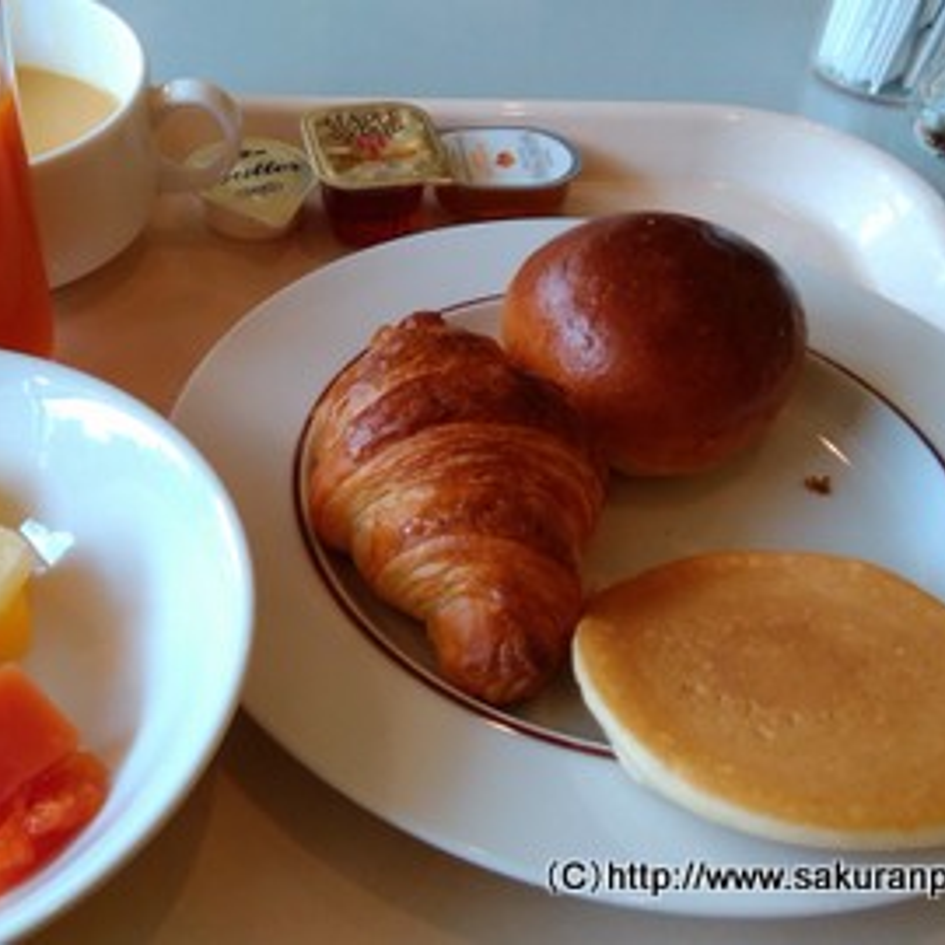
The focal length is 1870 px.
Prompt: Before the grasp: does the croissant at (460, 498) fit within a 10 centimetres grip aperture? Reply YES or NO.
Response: YES

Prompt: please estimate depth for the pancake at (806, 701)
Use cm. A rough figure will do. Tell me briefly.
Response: The estimated depth of the pancake at (806, 701) from the camera is 41 centimetres.

